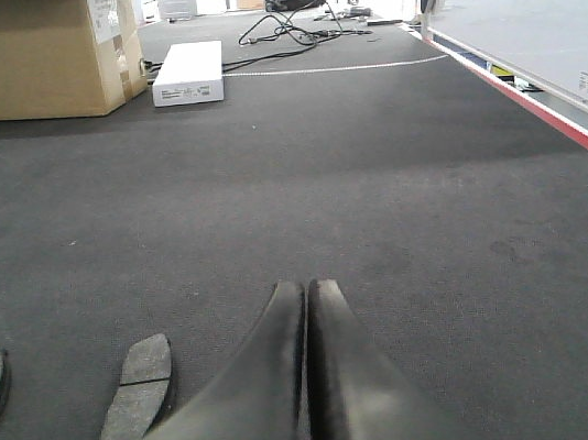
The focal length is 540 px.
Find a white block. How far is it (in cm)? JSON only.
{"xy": [188, 78], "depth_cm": 113.4}
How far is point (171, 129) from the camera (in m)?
0.963
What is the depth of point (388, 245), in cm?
52.2
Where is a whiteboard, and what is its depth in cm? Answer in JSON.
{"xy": [533, 4], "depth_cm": 98.2}
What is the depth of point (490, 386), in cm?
34.9
